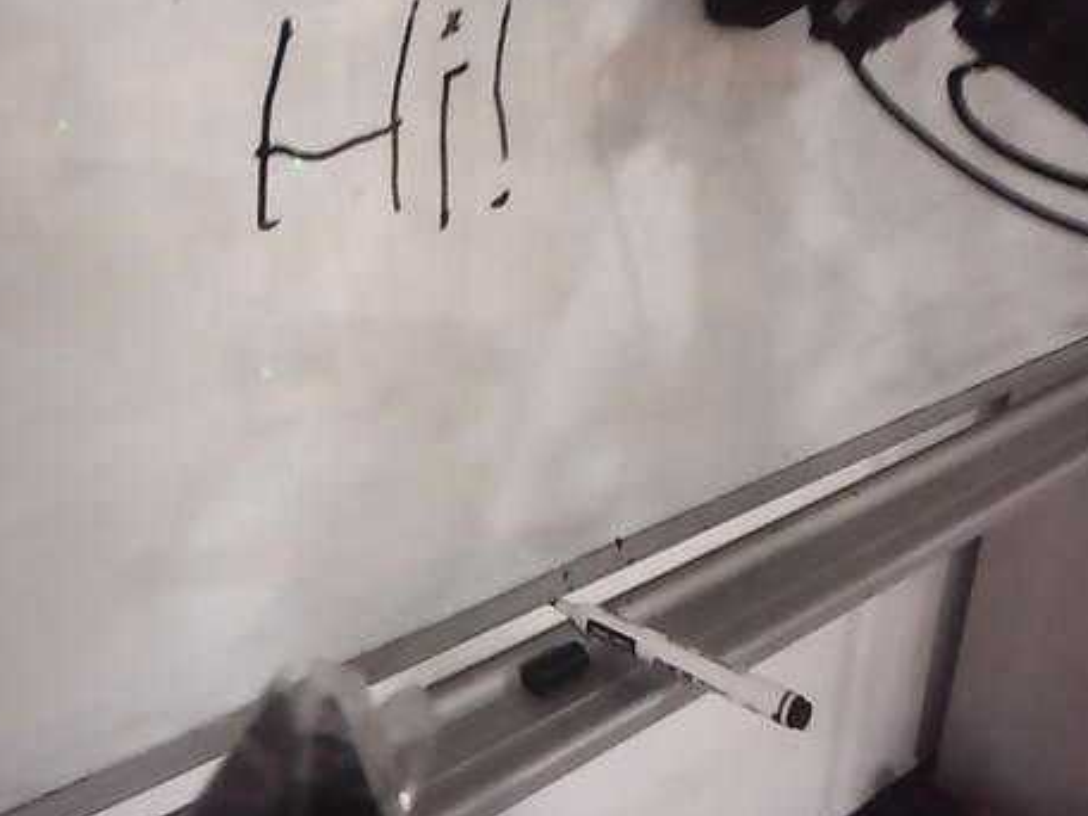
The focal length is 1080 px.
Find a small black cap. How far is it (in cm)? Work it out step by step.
Pixel: (552, 666)
Edges: (523, 685), (585, 649)
Apparent span = √((585 - 523)² + (685 - 649)²) = 72 px
Real span ≈ 3.6 cm
Depth = focal length × real span / apparent span = 1080 × 3.6 / 72 = 54.0 cm
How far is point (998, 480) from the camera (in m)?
0.68
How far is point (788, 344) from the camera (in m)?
0.60
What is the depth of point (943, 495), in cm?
66.9
